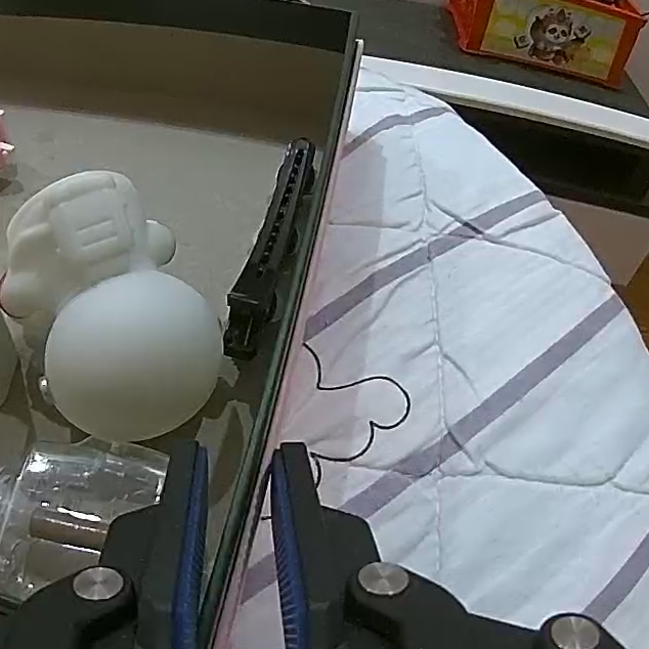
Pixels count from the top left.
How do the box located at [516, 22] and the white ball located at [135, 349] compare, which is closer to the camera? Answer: The white ball is closer.
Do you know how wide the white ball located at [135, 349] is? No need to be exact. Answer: Best guess: 4 centimetres.
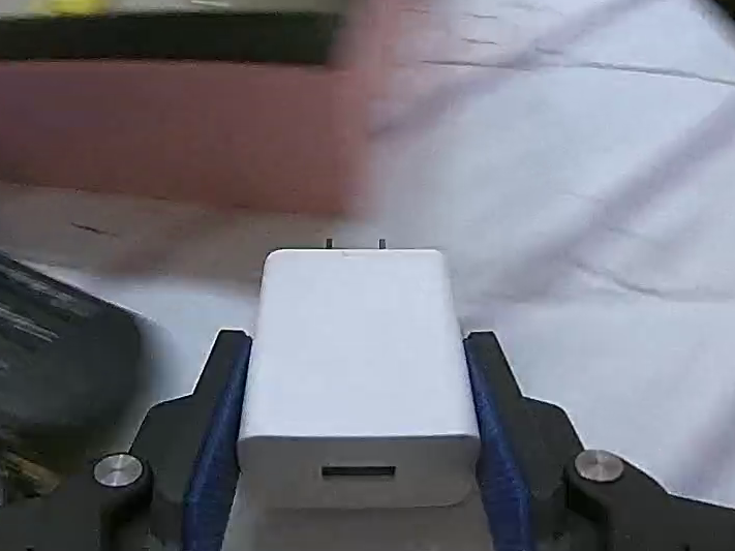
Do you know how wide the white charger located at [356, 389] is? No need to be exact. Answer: Best guess: 4 centimetres.
